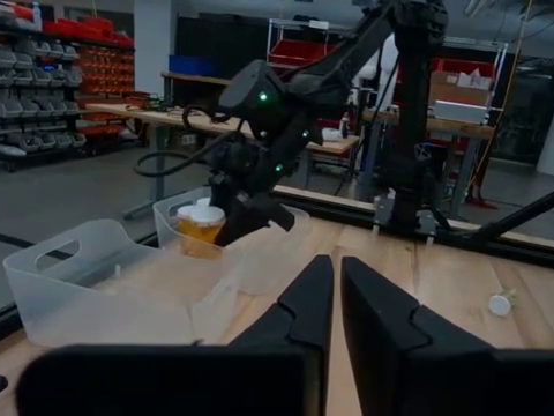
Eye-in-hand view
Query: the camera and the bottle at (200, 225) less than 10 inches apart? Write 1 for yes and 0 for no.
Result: 0
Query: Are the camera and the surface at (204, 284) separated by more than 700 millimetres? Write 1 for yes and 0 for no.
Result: 0
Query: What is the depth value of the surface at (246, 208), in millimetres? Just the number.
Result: 477
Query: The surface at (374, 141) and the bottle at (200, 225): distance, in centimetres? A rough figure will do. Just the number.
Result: 225
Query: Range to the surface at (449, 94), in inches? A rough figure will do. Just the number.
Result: 86
